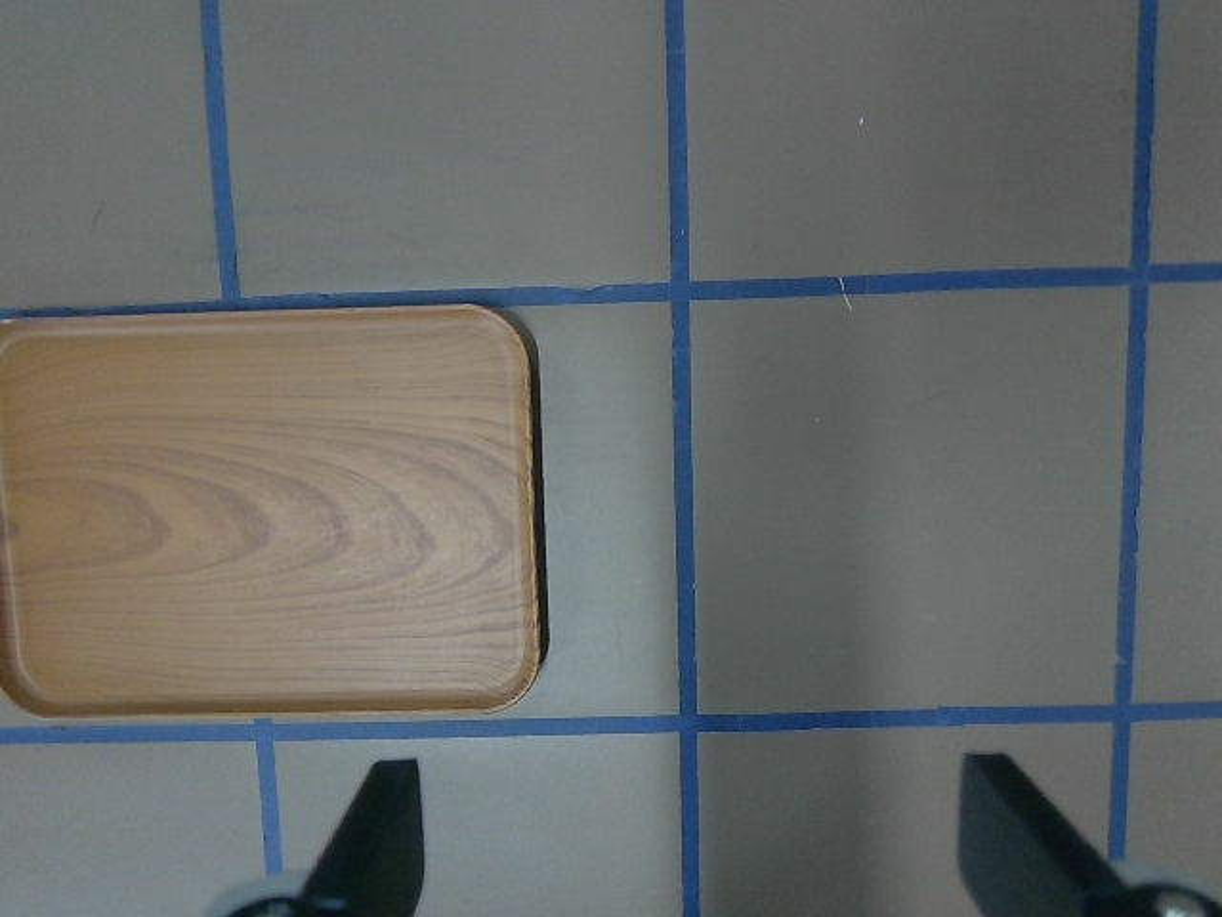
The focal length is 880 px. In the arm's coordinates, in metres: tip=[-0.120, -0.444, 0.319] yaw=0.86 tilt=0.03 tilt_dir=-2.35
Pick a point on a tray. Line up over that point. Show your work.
Tray: pixel (270, 511)
Going straight down, the gripper lands at: (655, 503)
Gap right in the image ≈ -0.215 m
Gap up in the image ≈ -0.003 m
Image right, in the arm's axes = (cos(yaw), sin(yaw)) = (cos(0.86), sin(0.86)) = (0.652, 0.758)
Image up, in the arm's axes = (-sin(yaw), cos(yaw)) = (-0.758, 0.652)
Move = gap right × image right + gap up × image up = -0.215 × (0.652, 0.758) + (-0.003) × (-0.758, 0.652) = (-0.138, -0.165) m
Target = tip + move = (-0.120, -0.444) + (-0.138, -0.165) = (-0.258, -0.609) m
Length of the move = √((-0.138)² + (-0.165)²) = 0.215 m
Lined up to begin with (within 0.02 m)? 0.215 ≥ 0.02, so no
